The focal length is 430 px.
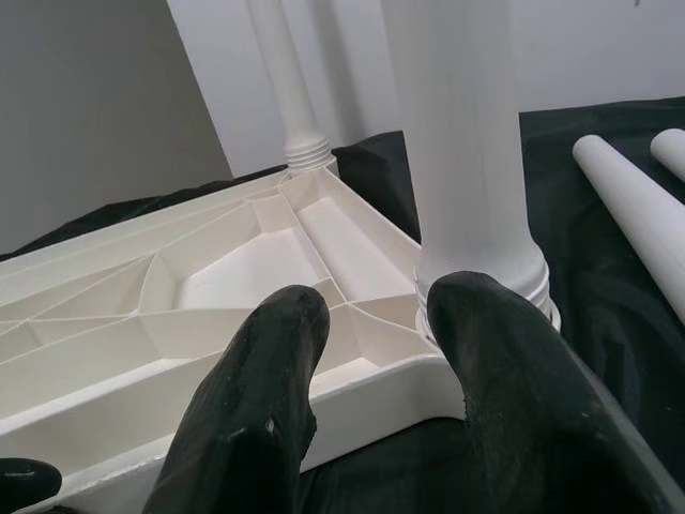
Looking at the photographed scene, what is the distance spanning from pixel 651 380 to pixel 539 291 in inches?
1.76

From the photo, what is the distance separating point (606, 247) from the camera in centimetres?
22.0

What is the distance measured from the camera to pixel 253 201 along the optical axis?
0.363 m

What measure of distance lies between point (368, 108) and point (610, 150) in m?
0.262

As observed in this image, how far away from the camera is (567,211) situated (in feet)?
0.865

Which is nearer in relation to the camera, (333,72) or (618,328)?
(618,328)

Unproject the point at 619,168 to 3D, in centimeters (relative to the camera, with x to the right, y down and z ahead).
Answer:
(16.5, -5.0, 25.7)

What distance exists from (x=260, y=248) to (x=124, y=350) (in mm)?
137

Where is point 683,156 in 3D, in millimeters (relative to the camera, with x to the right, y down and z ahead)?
(205, -57, 260)

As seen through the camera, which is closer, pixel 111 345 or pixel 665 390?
pixel 665 390

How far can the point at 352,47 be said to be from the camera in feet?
1.510

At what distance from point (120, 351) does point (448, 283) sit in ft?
0.661

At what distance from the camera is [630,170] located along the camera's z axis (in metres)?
0.249

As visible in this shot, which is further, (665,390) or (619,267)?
(619,267)

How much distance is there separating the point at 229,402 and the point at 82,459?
15.8 centimetres

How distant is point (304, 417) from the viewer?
7.4cm

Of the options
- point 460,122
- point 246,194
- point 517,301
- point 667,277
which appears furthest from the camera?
point 246,194

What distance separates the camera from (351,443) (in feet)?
0.515

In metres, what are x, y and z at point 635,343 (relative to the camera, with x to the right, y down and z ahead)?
(0.109, 0.034, 0.161)

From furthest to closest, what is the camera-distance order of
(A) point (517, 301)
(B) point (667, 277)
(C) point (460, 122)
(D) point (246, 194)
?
1. (D) point (246, 194)
2. (B) point (667, 277)
3. (C) point (460, 122)
4. (A) point (517, 301)

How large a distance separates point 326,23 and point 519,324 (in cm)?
46.5

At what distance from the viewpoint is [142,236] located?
33.9cm

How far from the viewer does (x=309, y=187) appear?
38.5cm
